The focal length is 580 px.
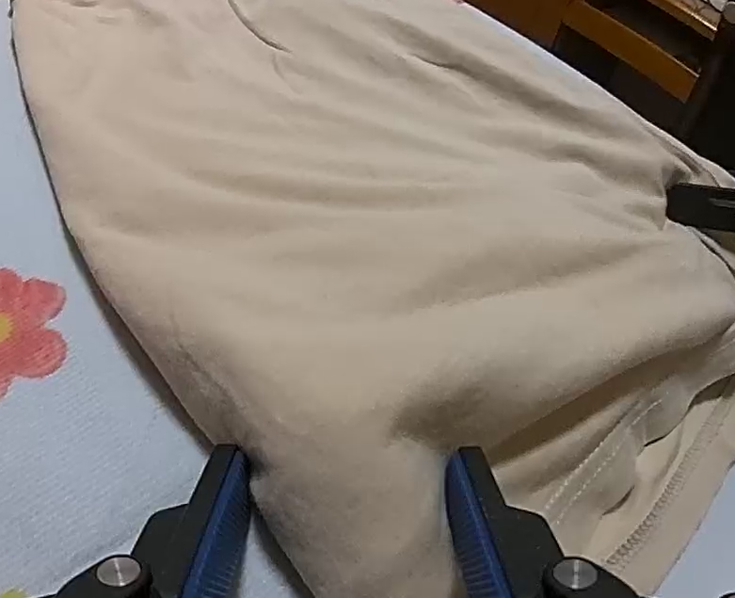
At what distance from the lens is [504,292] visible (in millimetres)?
141

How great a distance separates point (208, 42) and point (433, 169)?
107 millimetres

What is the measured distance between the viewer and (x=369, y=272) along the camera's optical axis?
0.451ft

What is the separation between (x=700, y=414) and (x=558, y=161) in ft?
0.32

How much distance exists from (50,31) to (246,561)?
0.24m

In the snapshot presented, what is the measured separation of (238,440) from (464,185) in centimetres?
10.0

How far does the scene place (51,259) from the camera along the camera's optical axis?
15.1 cm

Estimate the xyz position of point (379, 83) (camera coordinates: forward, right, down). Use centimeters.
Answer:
(20.1, 0.5, -7.8)

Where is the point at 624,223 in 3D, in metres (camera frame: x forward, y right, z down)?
(0.179, 0.085, -0.025)

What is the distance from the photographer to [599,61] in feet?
3.96

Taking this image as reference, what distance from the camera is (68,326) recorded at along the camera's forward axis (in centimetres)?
13.8

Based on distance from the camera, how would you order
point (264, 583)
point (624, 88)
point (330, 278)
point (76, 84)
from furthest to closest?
1. point (624, 88)
2. point (76, 84)
3. point (330, 278)
4. point (264, 583)

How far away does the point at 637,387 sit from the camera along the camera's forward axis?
142 mm

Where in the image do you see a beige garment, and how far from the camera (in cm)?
[342,181], 15.8 cm

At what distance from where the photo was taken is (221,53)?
7.96 inches

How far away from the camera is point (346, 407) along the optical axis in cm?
10.9

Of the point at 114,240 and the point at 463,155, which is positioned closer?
the point at 114,240

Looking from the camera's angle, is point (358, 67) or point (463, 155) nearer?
point (463, 155)
